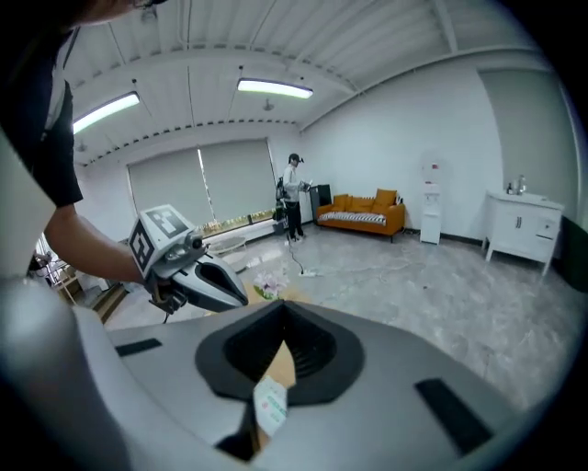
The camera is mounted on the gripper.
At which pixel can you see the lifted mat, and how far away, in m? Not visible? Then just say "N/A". N/A
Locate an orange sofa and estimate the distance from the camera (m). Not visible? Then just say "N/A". 368,210, 2.4 m
